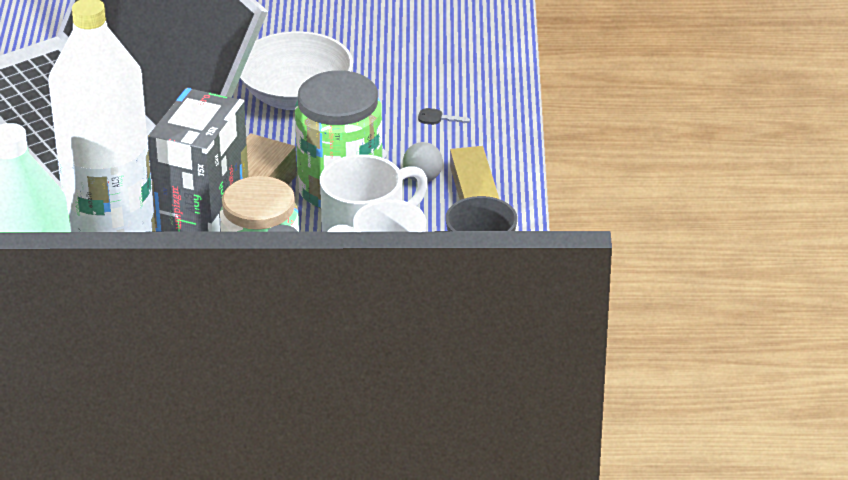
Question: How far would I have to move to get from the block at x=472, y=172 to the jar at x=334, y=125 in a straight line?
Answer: 0.17 m.

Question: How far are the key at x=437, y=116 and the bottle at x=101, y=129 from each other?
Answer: 0.48 m.

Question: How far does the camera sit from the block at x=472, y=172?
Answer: 2.59 m.

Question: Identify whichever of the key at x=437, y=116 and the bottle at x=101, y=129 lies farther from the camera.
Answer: The key.

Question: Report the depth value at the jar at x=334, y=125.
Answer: 2.51 m.

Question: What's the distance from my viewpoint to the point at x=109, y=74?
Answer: 2.33 m.

